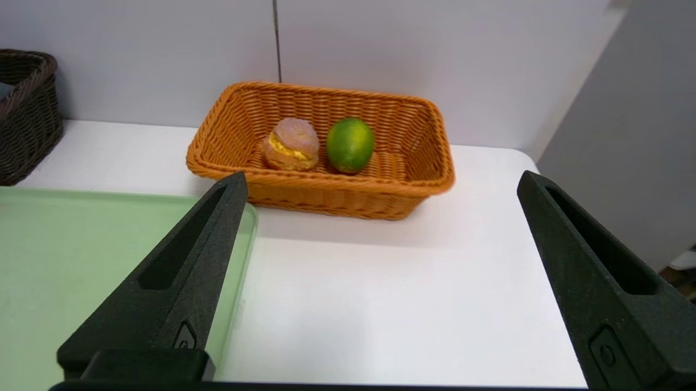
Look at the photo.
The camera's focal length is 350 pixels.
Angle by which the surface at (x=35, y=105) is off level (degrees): 73
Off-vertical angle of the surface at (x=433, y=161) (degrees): 13
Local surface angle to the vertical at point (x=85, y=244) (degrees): 89
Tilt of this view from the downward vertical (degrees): 46
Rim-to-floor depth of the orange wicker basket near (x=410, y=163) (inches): 3.4
